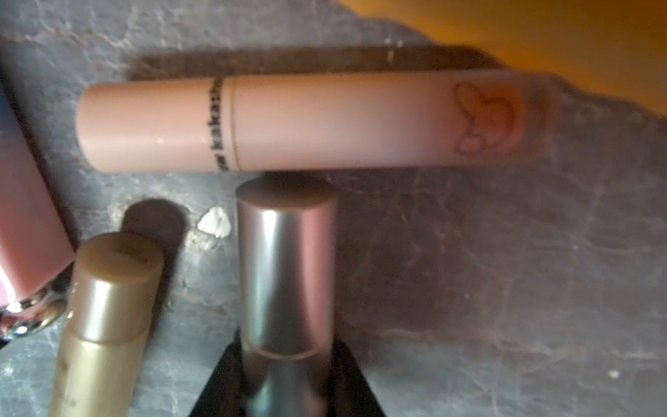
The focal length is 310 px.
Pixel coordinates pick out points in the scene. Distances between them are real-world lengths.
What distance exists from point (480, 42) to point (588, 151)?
3.9 centimetres

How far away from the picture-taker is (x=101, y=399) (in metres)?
0.08

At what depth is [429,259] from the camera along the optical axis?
0.09 meters

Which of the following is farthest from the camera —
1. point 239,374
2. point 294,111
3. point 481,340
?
point 481,340

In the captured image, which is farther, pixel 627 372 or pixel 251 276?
pixel 627 372

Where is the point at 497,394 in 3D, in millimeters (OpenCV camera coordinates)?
(49, 54, 112)

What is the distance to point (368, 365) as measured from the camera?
0.340ft

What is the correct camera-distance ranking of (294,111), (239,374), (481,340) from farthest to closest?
(481,340) → (239,374) → (294,111)

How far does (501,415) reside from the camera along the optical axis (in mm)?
116

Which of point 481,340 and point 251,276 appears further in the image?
point 481,340

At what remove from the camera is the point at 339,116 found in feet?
0.20

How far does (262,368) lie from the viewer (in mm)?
72

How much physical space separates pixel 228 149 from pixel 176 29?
0.106 ft

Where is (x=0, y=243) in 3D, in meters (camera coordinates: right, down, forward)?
(-0.073, 0.008, 0.058)

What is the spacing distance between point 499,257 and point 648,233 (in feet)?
0.12

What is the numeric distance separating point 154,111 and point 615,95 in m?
0.10

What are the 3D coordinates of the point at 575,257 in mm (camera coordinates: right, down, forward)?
(64, 12, 98)

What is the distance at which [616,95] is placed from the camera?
8.3 cm

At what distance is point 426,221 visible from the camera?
8.9 centimetres

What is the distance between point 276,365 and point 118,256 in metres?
0.04

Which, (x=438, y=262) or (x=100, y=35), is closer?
(x=100, y=35)

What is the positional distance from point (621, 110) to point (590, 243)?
33 mm

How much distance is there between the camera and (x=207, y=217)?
0.266 feet
